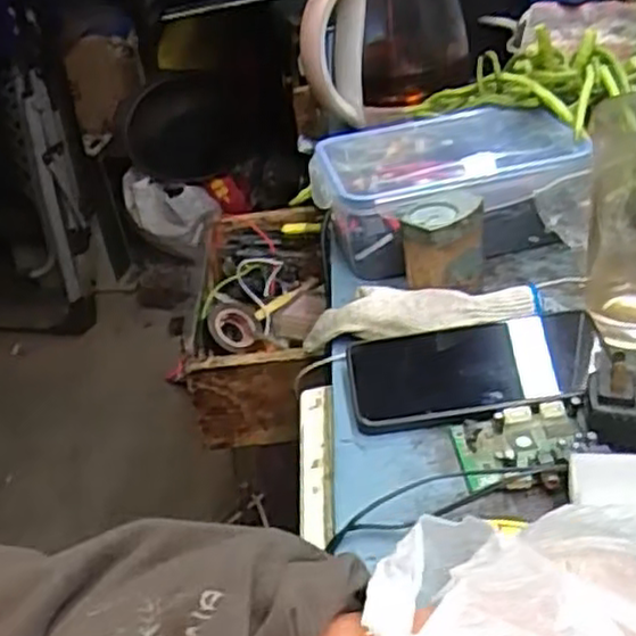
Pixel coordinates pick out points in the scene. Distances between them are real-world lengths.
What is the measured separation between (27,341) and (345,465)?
203.7 centimetres

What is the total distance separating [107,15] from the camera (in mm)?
2333

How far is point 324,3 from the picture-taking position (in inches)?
32.42

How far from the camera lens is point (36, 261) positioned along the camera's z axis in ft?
7.451

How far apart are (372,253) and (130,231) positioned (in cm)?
200.7

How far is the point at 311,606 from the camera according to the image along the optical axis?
0.242m

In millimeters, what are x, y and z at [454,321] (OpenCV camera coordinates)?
(93, 2, 554)

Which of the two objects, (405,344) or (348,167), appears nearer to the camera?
(405,344)

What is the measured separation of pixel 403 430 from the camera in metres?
0.492

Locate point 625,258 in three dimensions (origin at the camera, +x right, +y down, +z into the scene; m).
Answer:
(0.217, -0.042, 0.572)

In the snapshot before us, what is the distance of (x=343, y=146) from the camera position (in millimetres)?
712

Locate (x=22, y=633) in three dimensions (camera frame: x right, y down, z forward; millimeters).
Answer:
(-96, 102, 267)

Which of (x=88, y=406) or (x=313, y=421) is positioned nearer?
(x=313, y=421)

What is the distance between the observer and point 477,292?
0.588 metres

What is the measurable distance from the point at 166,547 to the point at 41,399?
6.718 ft

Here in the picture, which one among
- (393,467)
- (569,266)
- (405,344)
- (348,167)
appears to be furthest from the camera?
(348,167)

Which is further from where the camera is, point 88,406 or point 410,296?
point 88,406

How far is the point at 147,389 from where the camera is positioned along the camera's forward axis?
207.2 cm

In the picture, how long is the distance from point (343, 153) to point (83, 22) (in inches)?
76.98

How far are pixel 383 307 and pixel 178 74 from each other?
1.952 metres

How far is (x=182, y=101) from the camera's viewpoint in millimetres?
2456

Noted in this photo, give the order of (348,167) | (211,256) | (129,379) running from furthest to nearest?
(129,379), (211,256), (348,167)

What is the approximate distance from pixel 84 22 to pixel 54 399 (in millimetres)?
1109
